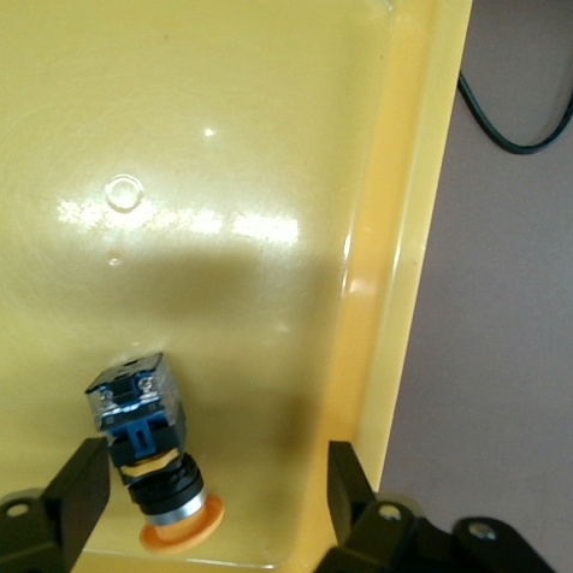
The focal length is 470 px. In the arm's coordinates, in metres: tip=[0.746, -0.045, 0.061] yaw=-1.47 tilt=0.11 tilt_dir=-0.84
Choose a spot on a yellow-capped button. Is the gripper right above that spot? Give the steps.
Yellow-capped button: at (147, 452)
Where the gripper would land: (217, 409)
Offset right in the picture ≈ -0.030 m
Offset up in the picture ≈ -0.006 m
Picture right, in the arm's axes = (cos(yaw), sin(yaw)) = (cos(-1.47), sin(-1.47)) = (0.101, -0.995)
Picture up, in the arm's axes = (-sin(yaw), cos(yaw)) = (0.995, 0.101)
Move = offset right × picture right + offset up × picture up = -0.030 × (0.101, -0.995) + (-0.006) × (0.995, 0.101) = (-0.009, 0.029) m
New position = tip + move = (0.746, -0.045) + (-0.009, 0.029) = (0.737, -0.016) m
Length of the move = √((-0.009)² + 0.029²) = 0.030 m
Lined up (within 0.02 m)? 0.030 ≥ 0.02, so no
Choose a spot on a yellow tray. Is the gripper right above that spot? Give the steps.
Yellow tray: at (226, 181)
Where the gripper would land: (217, 409)
Offset right in the picture ≈ 0.006 m
Offset up in the picture ≈ 0.107 m
Picture right, in the arm's axes = (cos(yaw), sin(yaw)) = (cos(-1.47), sin(-1.47)) = (0.101, -0.995)
Picture up, in the arm's axes = (-sin(yaw), cos(yaw)) = (0.995, 0.101)
Move = offset right × picture right + offset up × picture up = 0.006 × (0.101, -0.995) + 0.107 × (0.995, 0.101) = (0.107, 0.005) m
New position = tip + move = (0.746, -0.045) + (0.107, 0.005) = (0.853, -0.040) m
Length of the move = √(0.107² + 0.005²) = 0.107 m
Lined up (within 0.02 m)? 0.107 ≥ 0.02, so no
